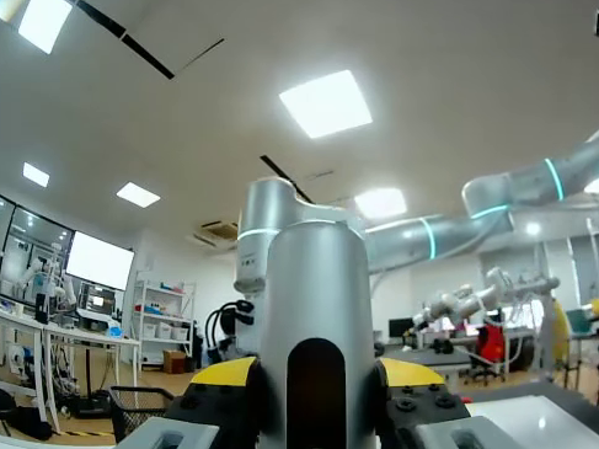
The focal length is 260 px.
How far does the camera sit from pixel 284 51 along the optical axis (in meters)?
1.553

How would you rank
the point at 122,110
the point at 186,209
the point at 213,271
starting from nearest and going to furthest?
the point at 122,110 < the point at 186,209 < the point at 213,271

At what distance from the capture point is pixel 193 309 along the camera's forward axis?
4.702m

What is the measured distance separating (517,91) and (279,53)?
6.378 ft

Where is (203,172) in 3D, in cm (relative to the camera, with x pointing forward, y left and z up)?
(291.4, 114.1, 62.6)

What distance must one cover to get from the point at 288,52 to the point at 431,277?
438.2cm

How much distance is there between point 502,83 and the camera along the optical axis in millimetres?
1390

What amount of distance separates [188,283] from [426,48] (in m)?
4.956

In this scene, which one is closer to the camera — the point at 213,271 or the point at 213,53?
the point at 213,53

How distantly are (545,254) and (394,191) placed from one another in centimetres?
319.6

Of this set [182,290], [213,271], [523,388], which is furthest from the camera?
[213,271]

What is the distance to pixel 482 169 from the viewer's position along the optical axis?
95.13 inches

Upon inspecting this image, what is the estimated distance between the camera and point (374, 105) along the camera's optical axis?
1.956 m

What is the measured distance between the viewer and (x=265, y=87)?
187.0 cm

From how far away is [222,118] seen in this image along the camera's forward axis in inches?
85.36

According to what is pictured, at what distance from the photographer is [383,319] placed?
4.445 metres

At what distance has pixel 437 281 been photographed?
4281 millimetres

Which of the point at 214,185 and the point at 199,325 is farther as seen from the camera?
the point at 199,325

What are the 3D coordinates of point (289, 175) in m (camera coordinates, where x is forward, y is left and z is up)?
(2.949, 0.117, 0.564)

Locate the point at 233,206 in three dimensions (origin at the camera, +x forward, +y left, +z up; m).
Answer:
(3.636, 0.948, 0.272)

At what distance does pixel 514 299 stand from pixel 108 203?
5203 mm

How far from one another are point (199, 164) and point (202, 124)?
646mm
